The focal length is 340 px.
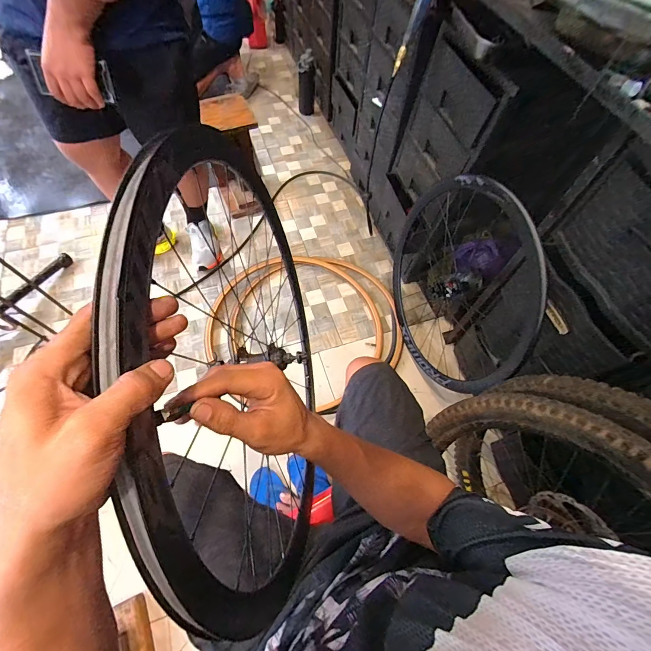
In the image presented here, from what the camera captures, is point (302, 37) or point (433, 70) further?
point (302, 37)

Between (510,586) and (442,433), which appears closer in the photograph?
(510,586)

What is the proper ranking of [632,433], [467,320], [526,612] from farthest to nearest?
[467,320]
[632,433]
[526,612]

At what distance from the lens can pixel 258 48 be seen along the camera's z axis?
217.5cm

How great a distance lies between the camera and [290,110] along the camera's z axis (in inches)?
75.90

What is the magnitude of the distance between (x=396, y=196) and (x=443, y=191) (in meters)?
0.31

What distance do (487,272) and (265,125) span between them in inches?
56.74

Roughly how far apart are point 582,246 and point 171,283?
1337mm

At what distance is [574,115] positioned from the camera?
641 millimetres

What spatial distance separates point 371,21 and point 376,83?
0.20 meters

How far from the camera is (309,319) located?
4.315 ft

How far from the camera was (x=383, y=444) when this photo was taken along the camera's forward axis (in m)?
0.61

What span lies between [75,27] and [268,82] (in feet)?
5.76

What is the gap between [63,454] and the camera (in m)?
0.18

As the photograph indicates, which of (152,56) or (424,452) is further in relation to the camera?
(152,56)

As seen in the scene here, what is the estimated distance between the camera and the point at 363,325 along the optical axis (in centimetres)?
130.1

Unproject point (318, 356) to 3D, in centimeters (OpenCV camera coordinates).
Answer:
(-2.5, 11.4, 124.7)

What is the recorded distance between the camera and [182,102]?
2.649 ft

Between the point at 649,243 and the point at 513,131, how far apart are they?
18.02 inches

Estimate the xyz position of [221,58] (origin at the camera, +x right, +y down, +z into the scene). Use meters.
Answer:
(-0.558, -1.430, 1.827)

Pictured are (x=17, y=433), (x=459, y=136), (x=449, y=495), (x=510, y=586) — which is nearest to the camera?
(x=17, y=433)

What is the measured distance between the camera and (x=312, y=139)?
6.137ft

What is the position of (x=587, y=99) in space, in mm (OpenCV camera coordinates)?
(468, -404, 608)
